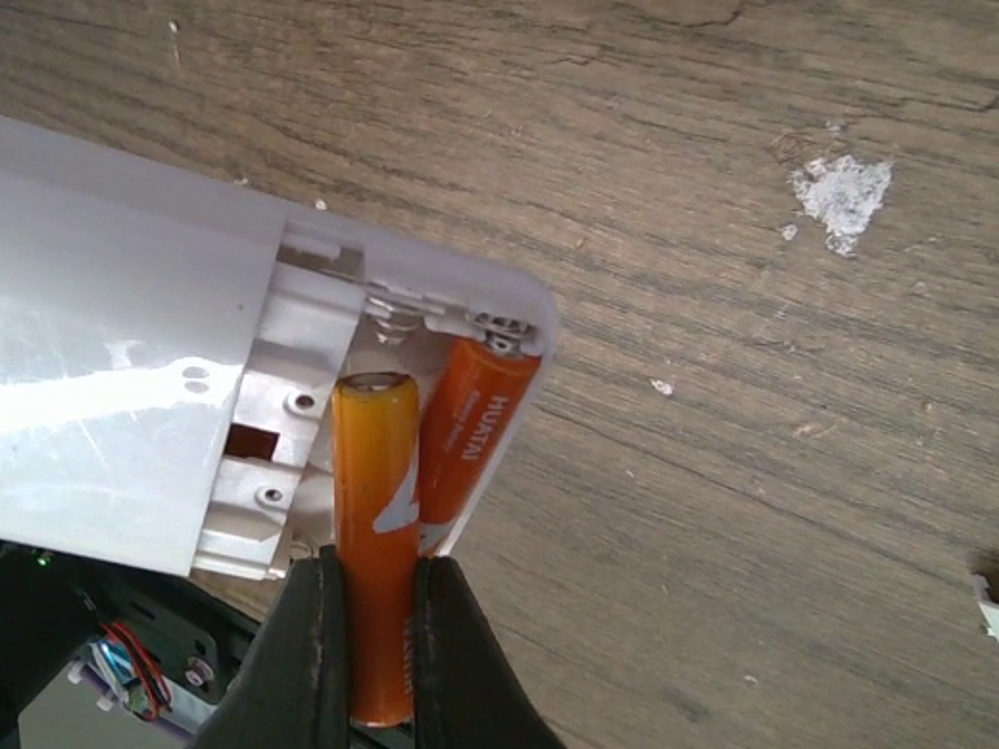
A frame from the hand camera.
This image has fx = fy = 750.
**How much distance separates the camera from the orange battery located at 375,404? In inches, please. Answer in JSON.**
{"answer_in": 3.2}

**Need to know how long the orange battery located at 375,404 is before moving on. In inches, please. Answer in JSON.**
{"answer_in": 1.7}

